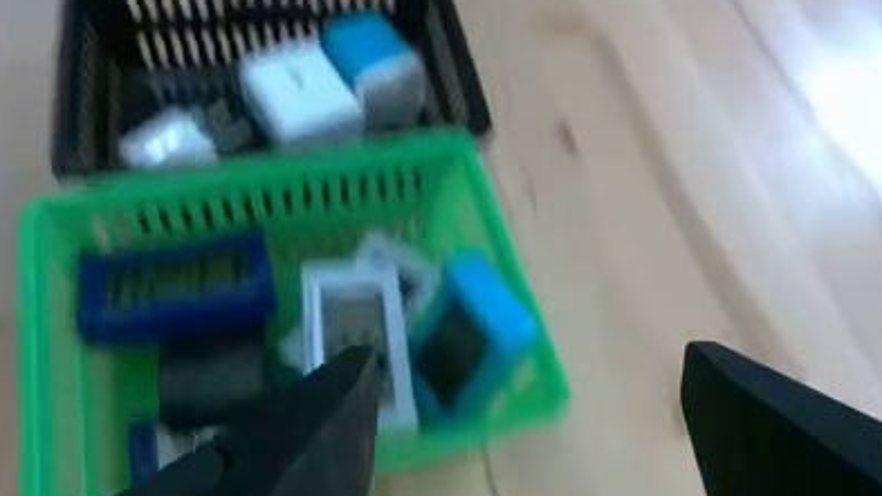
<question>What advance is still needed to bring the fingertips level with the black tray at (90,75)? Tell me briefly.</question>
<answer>7.7 in along the approach axis.</answer>
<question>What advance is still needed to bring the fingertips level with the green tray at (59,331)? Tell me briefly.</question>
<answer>4.1 in along the approach axis.</answer>
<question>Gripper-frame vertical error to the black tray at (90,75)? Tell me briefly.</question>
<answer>The gripper should go 0.9 in up.</answer>
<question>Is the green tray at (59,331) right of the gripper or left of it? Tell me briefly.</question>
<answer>Pretty sure it's left.</answer>
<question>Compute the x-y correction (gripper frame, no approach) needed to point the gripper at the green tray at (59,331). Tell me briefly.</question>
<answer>Move 5.5 in to the left and 1.7 in down.</answer>
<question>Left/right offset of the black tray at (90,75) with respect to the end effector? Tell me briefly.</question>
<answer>Around 6.4 in to the left.</answer>
